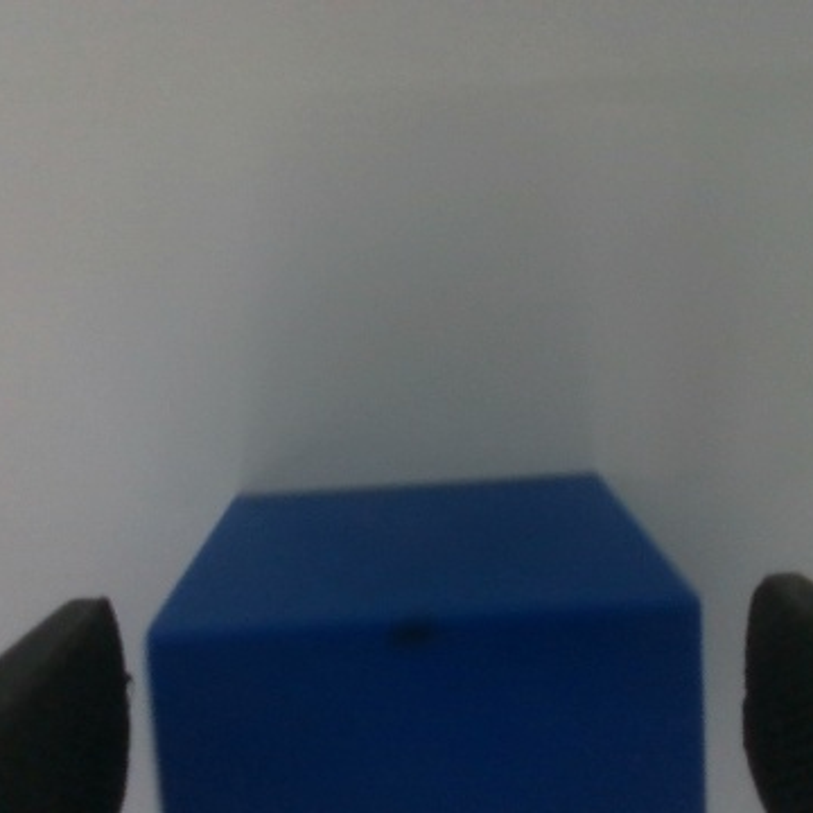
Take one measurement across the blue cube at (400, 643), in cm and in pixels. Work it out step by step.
True size ≈ 5.9 cm
Endpoints: (147, 643), (698, 643)
Apparent size = 698 - 147 = 551 px
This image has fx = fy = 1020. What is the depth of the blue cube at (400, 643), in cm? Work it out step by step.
Depth = focal length * true size / apparent size = 1020 * 5.9 / 551 = 10.9 cm
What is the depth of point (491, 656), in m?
0.107
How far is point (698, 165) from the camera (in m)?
0.148
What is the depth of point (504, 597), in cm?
11.1
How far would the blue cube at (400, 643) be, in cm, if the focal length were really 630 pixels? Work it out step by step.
Depth = focal length * true size / apparent size = 630 * 5.9 / 551 = 6.7 cm
